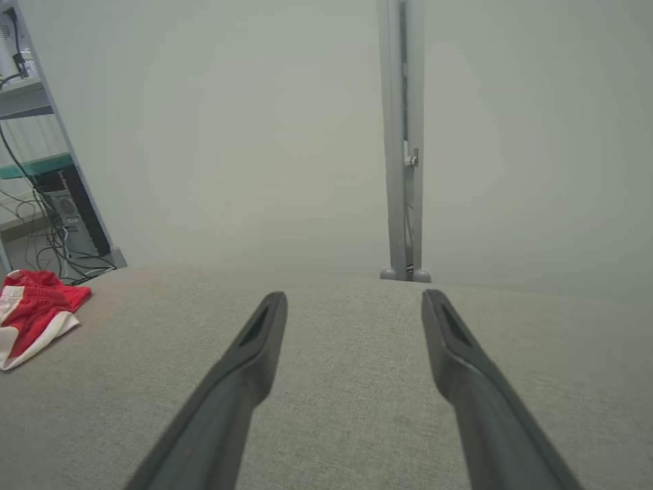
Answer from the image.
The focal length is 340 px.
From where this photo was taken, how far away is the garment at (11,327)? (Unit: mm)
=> About 385 mm
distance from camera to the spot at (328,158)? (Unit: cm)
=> About 73.3 cm
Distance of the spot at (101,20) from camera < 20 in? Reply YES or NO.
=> NO
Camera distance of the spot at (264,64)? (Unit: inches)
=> About 28.2 in
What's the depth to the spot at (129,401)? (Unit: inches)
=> About 11.8 in
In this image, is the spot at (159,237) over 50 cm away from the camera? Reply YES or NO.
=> YES
